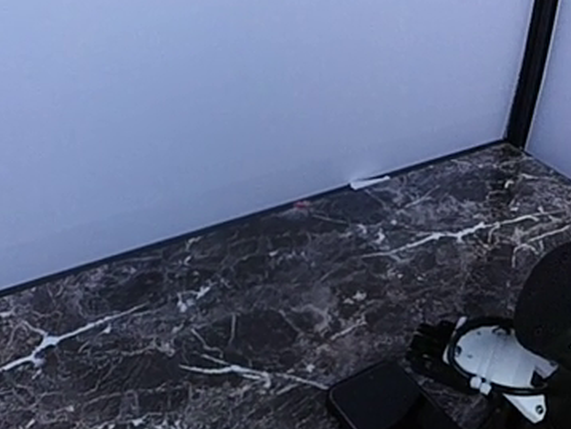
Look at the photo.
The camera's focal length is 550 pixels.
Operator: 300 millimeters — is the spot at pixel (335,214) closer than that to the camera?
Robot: no
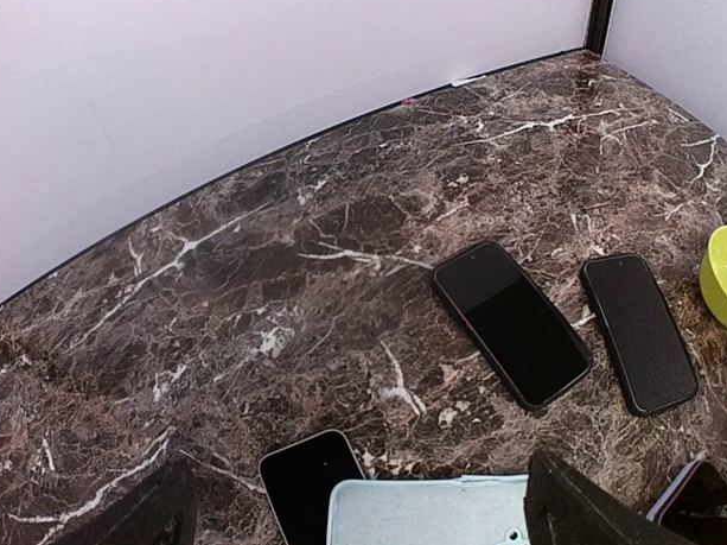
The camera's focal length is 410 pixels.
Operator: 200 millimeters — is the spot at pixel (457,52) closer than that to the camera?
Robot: no
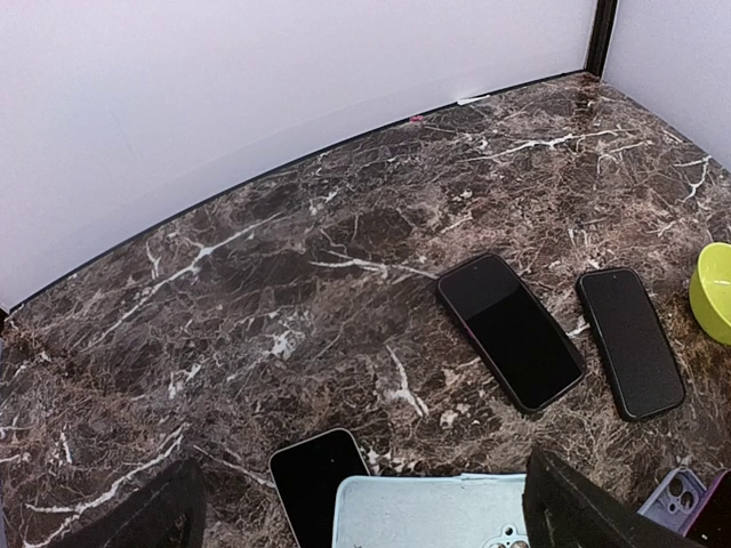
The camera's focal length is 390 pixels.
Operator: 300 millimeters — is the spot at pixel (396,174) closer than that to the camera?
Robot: no
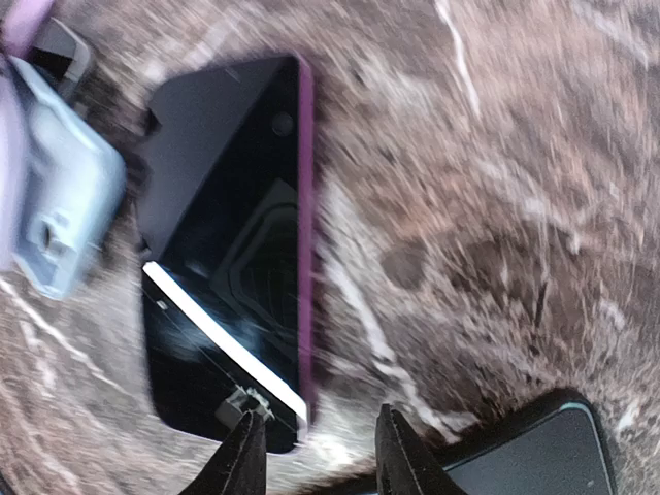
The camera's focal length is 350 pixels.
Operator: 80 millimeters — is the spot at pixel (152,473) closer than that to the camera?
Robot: no
